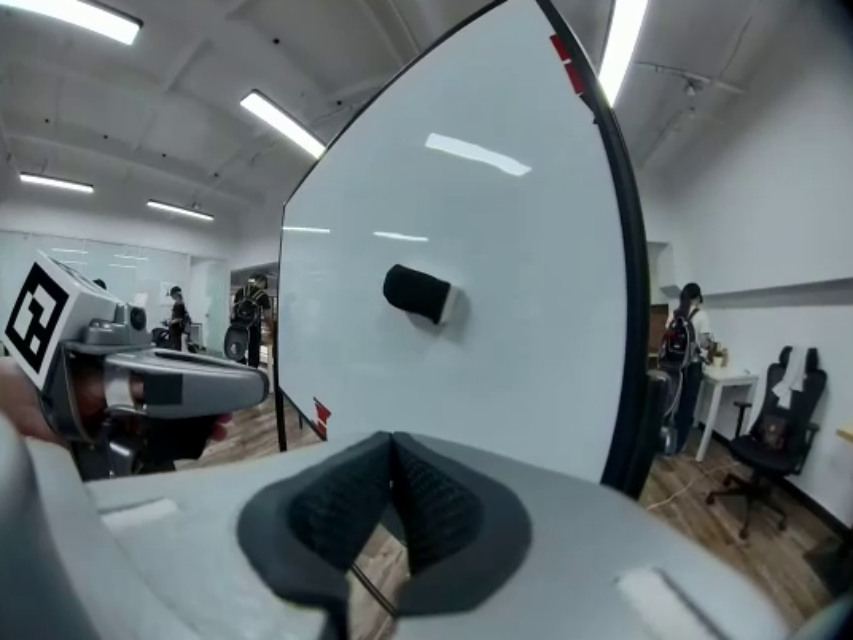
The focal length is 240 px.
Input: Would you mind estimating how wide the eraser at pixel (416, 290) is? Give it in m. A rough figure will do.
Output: About 0.06 m
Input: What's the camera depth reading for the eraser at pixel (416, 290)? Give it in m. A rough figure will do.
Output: About 0.31 m
